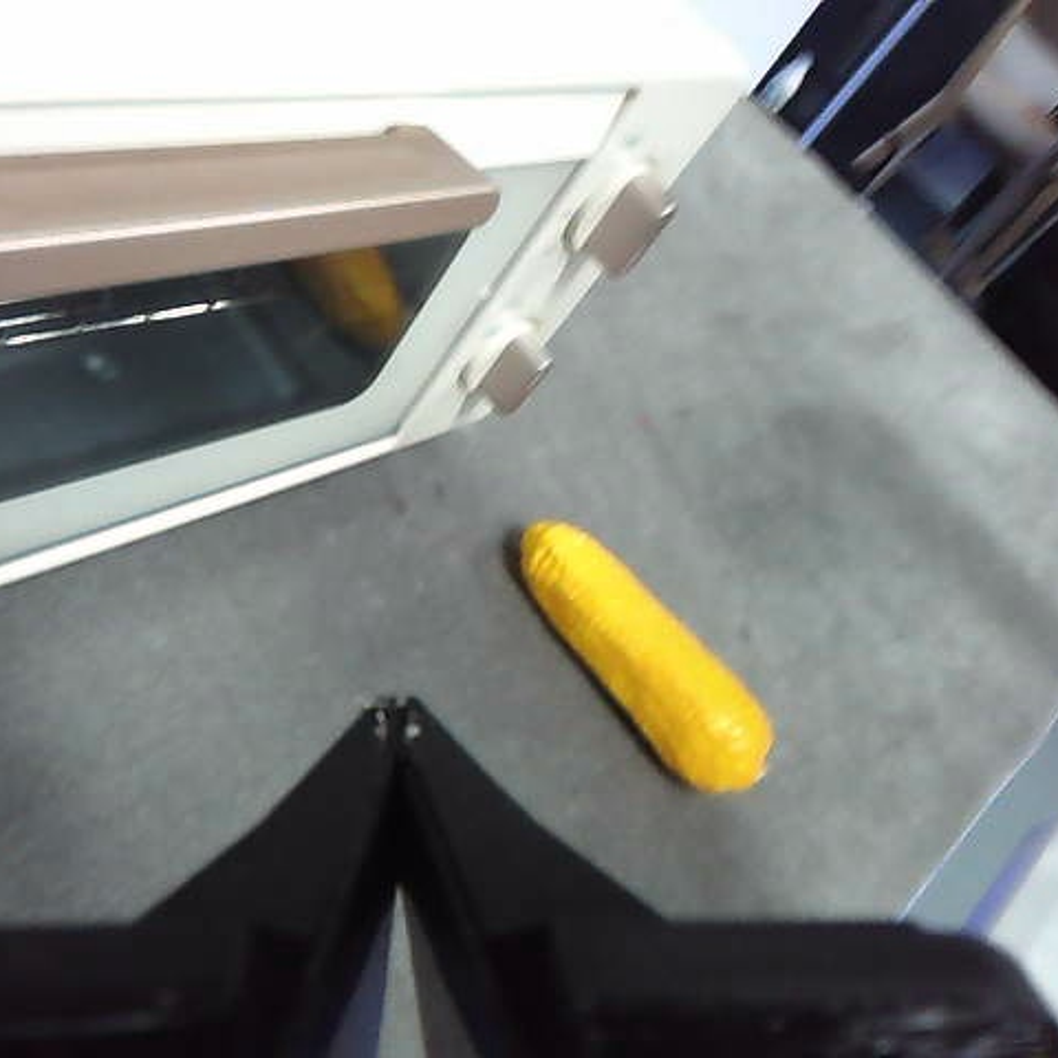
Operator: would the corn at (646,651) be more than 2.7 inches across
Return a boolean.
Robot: false
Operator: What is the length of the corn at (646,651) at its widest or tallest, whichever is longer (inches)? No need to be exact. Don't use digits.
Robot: five inches
